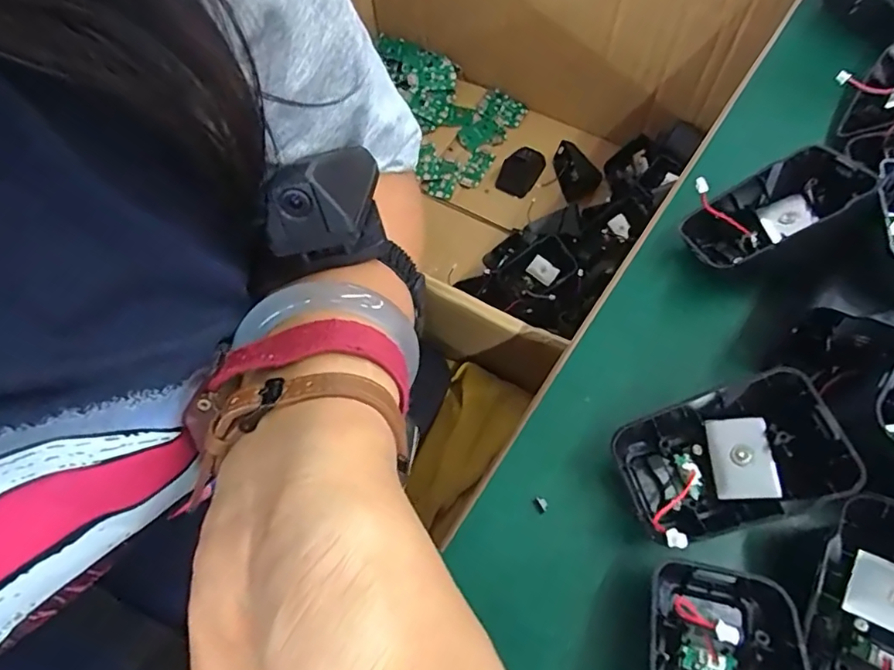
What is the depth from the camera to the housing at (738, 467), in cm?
19.5
